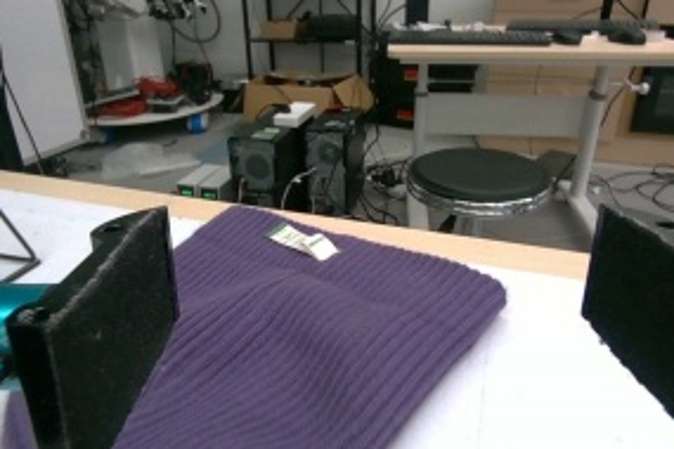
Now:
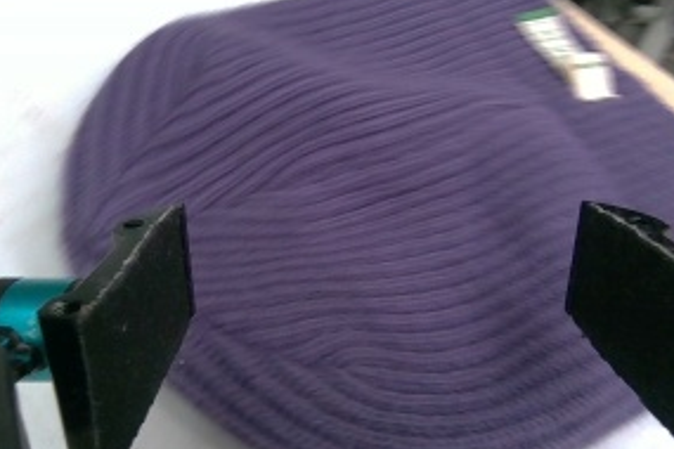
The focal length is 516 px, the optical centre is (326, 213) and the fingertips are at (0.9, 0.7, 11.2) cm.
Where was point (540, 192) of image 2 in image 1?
[311, 316]
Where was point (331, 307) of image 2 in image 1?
[213, 433]
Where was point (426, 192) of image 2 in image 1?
[248, 350]
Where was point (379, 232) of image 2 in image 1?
[228, 384]
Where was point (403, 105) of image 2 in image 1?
[211, 309]
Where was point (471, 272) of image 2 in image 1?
[293, 378]
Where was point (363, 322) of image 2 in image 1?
[237, 432]
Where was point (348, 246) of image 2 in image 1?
[212, 400]
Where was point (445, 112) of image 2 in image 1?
[239, 301]
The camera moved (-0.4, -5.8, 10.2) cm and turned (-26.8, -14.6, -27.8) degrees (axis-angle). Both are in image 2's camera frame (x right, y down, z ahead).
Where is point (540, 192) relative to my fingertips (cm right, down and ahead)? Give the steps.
In image 1: (311, 316)
Lens distortion: small
Corrected for the turn = (311, 316) rotated by (26.8, 14.6, 27.8) degrees = (454, 91)
Parallax in y = 91 - 192 = -101 px
Pixels from centre = 91 - 213 = -122 px
Depth = (focal length × move down - pixels from centre × move ahead) / parallax = (516 × (-5.8) - (-122) × 10.2) / (-101) = (-2992.8 - (-1244.4)) / (-101) = -1748.4 / (-101) = 17.3 cm
Right of the camera = (x - centre x) × depth / focal length = (540 - 326) × 17.3 / 516 = 7.2 cm
Down from the camera = (y - centre y) × depth / focal length = (192 - 213) × 17.3 / 516 = -0.7 cm
Offset = (right, down, depth) - fingertips = (7.2, -0.7, 17.3) - (0.9, 0.7, 11.2) = (6.3, -1.4, 6.1) cm
Between the fingers? no
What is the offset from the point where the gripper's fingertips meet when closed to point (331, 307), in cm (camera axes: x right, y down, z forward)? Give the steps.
In image 1: (213, 433)
Lens distortion: small
Corrected for the turn = (213, 433) rotated by (26.8, 14.6, 27.8) degrees = (321, 145)
Parallax in y = 145 - 307 = -162 px
Pixels from centre = 145 - 213 = -68 px
Depth = (focal length × move down - pixels from centre × move ahead) / parallax = (516 × (-5.8) - (-68) × 10.2) / (-162) = (-2992.8 - (-693.6)) / (-162) = -2299.2 / (-162) = 14.2 cm
Right of the camera = (x - centre x) × depth / focal length = (331 - 326) × 14.2 / 516 = 0.1 cm
Down from the camera = (y - centre y) × depth / focal length = (307 - 213) × 14.2 / 516 = 2.6 cm
Offset = (right, down, depth) - fingertips = (0.1, 2.6, 14.2) - (0.9, 0.7, 11.2) = (-0.8, 1.9, 3.0) cm
Between the fingers? no
